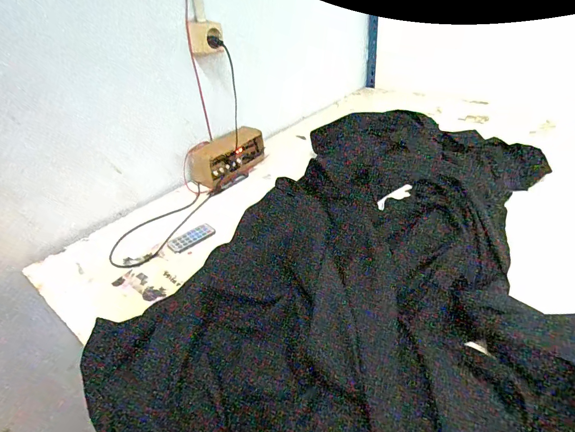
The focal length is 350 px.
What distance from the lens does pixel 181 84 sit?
713mm

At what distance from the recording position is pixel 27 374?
30.27 inches

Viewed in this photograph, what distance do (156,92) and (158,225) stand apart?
0.257 metres

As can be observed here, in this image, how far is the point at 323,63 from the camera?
1095 millimetres

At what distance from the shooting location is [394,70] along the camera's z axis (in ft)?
4.010

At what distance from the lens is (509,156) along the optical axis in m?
0.705

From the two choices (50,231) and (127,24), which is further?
(50,231)

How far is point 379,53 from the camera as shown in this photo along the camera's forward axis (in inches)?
47.45

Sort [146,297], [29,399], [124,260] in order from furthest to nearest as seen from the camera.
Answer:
[29,399]
[124,260]
[146,297]

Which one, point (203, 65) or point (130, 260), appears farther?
point (203, 65)

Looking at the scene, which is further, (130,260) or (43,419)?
(43,419)

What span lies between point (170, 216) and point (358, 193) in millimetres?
375

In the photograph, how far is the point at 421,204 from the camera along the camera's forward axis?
0.544m

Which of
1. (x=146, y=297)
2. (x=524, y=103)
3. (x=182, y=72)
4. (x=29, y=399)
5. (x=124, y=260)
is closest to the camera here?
(x=146, y=297)

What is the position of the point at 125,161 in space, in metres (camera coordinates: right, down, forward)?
(-0.322, -0.107, 0.690)

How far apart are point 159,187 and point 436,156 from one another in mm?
597

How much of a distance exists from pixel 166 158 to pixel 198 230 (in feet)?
0.707

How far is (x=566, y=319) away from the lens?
41.1 centimetres

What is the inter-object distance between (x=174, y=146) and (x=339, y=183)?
0.387m

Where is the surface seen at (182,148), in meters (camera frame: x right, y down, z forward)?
(-0.236, -0.152, 0.779)

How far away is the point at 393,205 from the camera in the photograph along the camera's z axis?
1.821ft

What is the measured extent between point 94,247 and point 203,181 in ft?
0.897

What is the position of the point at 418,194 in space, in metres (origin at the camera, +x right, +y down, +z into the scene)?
(0.212, -0.035, 0.559)
